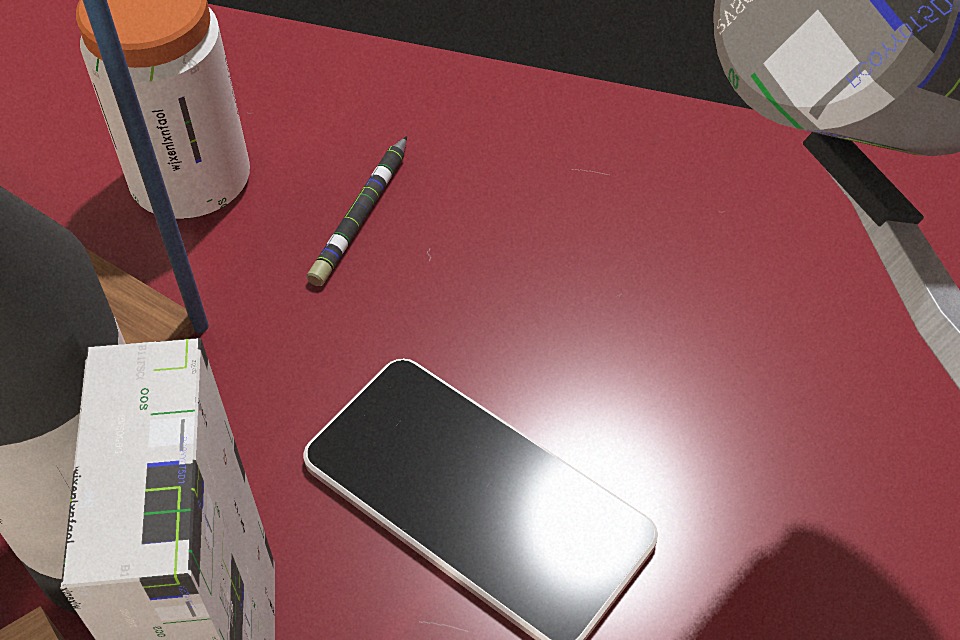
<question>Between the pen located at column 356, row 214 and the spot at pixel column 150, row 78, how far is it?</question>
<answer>Somewhere around 13.4 cm.</answer>
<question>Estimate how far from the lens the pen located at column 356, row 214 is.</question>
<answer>Somewhere near 66.7 cm.</answer>
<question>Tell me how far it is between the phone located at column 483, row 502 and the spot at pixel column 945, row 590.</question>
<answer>Just about 21.1 cm.</answer>
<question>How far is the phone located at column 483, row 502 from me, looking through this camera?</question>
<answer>It's roughly 56.4 cm from the lens.</answer>
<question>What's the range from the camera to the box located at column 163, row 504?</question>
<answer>Around 37.3 cm.</answer>
